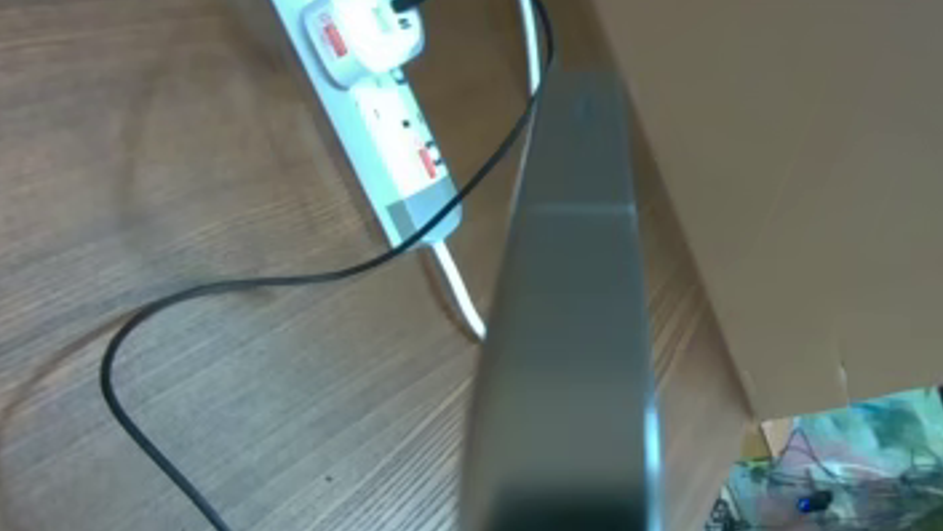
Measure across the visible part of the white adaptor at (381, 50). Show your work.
Real size ≈ 6.9 cm
Opposite edges: (314, 83), (422, 31)
Size in the image = √((422 − 314)² + (83 − 31)²) = 120 px
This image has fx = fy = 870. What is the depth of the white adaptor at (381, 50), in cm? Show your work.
Depth = focal length × real size / size in the image = 870 × 6.9 / 120 = 50.0 cm
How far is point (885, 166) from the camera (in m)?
0.794
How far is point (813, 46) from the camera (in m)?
0.770
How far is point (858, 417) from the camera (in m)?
2.397
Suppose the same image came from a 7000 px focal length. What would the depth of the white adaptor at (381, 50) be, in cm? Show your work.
Depth = focal length × real size / size in the image = 7000 × 6.9 / 120 = 402.5 cm
